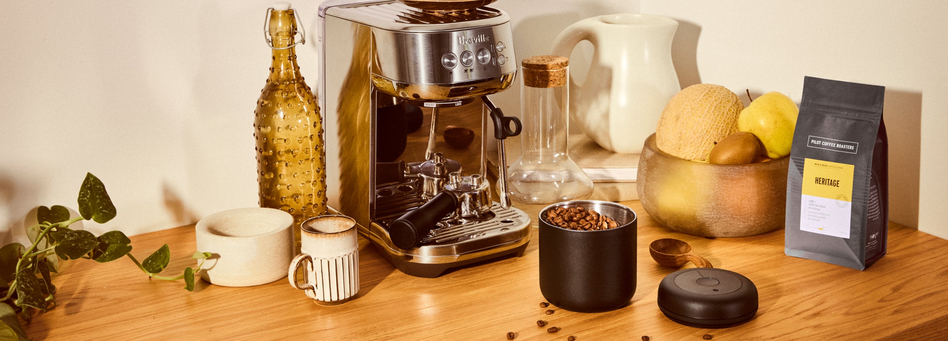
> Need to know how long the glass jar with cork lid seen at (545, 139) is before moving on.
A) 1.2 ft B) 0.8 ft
B
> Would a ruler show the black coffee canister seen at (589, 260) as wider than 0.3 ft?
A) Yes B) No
A
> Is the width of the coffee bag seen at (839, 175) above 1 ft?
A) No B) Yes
A
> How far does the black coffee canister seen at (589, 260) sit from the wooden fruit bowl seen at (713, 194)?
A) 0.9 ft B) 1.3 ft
A
